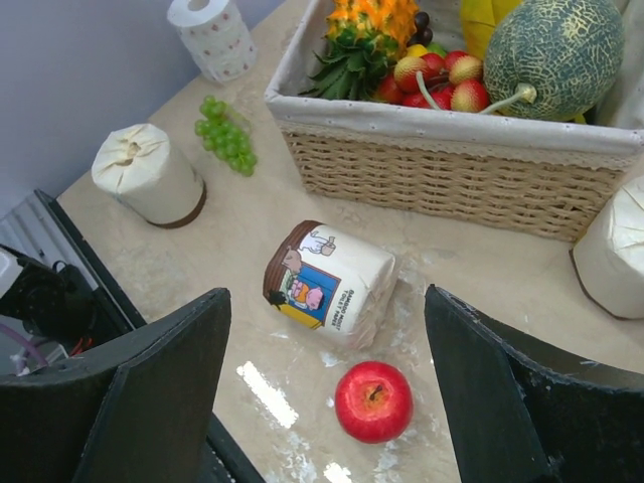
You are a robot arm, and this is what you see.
Which way should the gripper drift, left or right, to bump into the paper towel roll at x=139, y=168?
Answer: left
Suppose a fan blew on the paper towel roll at x=139, y=168 from the side that faces the centre of the picture. Which way would it get pushed, left or right?
Answer: left
If fog creeps into the image from the top edge, which of the paper towel roll at x=139, y=168 or the cream-wrapped roll at x=329, y=281 is swallowed first?
Answer: the paper towel roll
